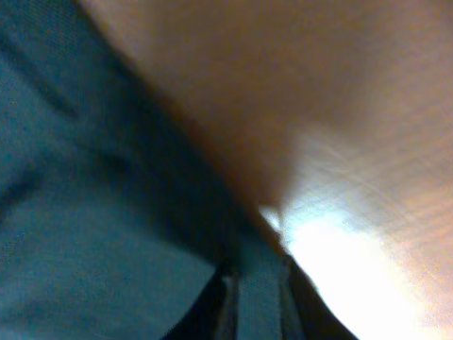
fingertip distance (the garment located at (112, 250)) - 0.050 meters
